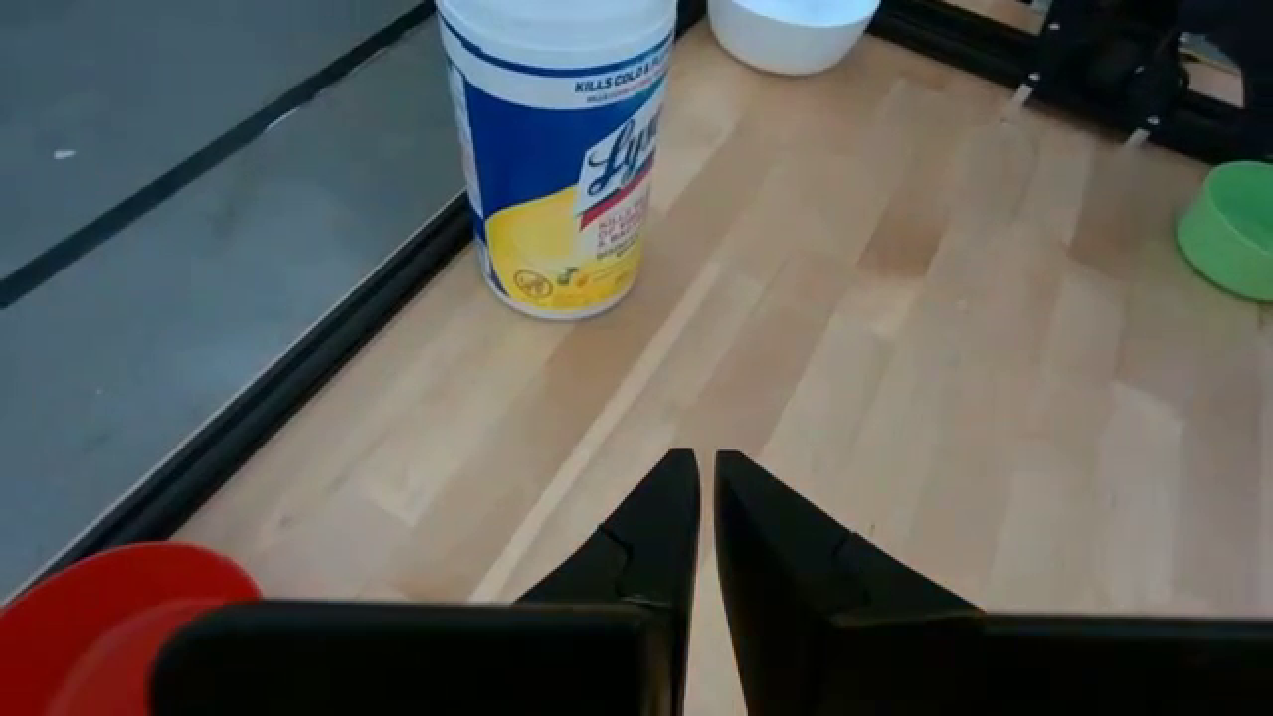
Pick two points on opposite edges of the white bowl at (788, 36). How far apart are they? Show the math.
True size ≈ 12.5 cm
Edges: (717, 37), (860, 37)
Size in pixels = 860 - 717 = 143 px
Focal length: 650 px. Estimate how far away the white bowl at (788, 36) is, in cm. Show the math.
Depth = focal length × true size / size in pixels = 650 × 12.5 / 143 = 56.8 cm
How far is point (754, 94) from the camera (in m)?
0.570
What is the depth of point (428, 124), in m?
1.739
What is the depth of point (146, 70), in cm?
174.0
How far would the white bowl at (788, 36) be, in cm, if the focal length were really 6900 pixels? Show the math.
Depth = focal length × true size / size in pixels = 6900 × 12.5 / 143 = 603.1 cm
